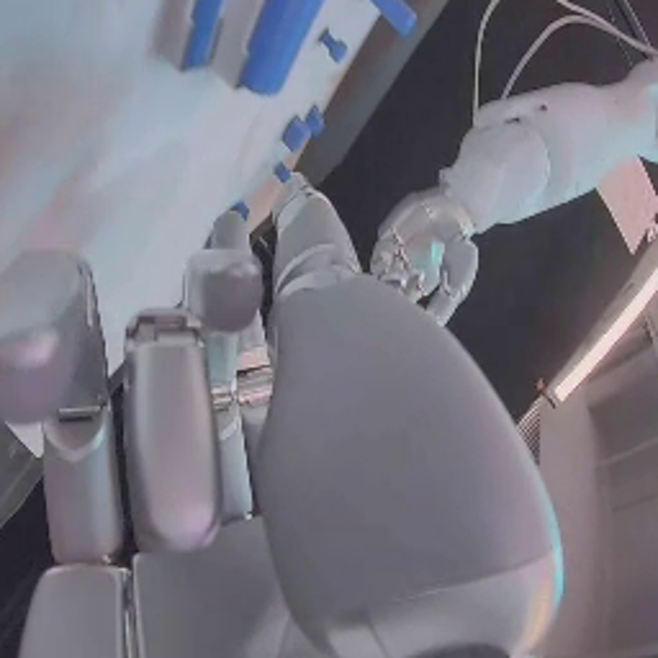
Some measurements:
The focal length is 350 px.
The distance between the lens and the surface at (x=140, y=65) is 4.2 inches.
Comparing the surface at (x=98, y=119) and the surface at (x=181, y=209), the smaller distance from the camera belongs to the surface at (x=98, y=119).
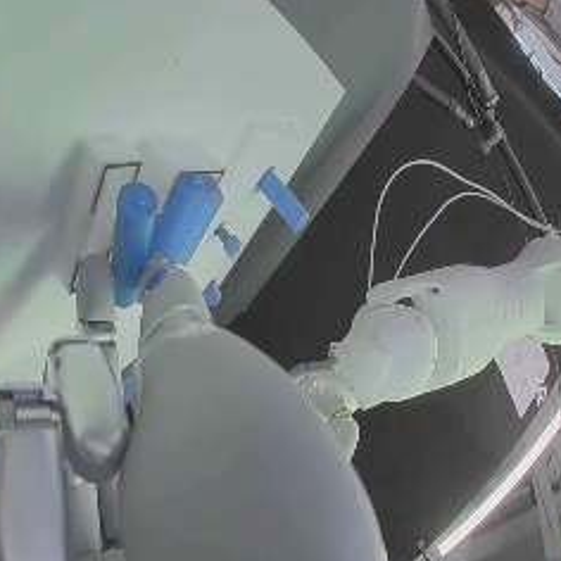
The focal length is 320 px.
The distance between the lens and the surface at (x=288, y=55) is 7.1 inches.
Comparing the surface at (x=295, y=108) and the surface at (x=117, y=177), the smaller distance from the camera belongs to the surface at (x=117, y=177).
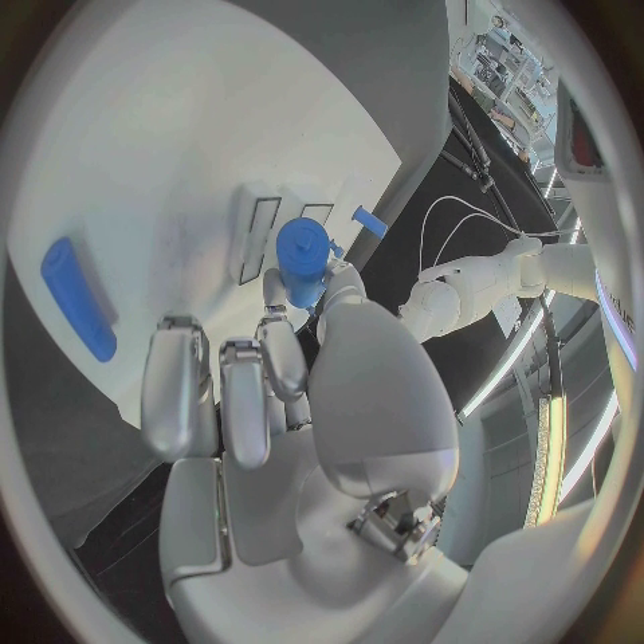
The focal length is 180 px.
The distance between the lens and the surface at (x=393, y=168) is 8.9 inches.
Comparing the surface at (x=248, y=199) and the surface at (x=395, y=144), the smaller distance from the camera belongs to the surface at (x=248, y=199).
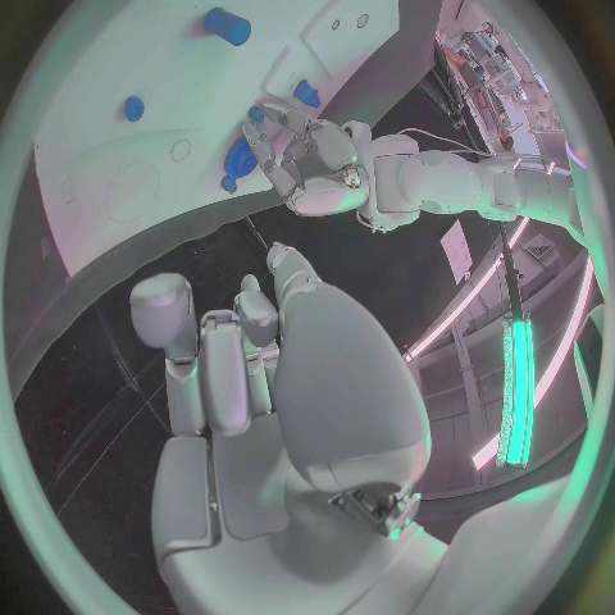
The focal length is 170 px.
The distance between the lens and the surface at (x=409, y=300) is 38.2 inches.
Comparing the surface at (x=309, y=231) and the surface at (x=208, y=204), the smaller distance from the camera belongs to the surface at (x=208, y=204).
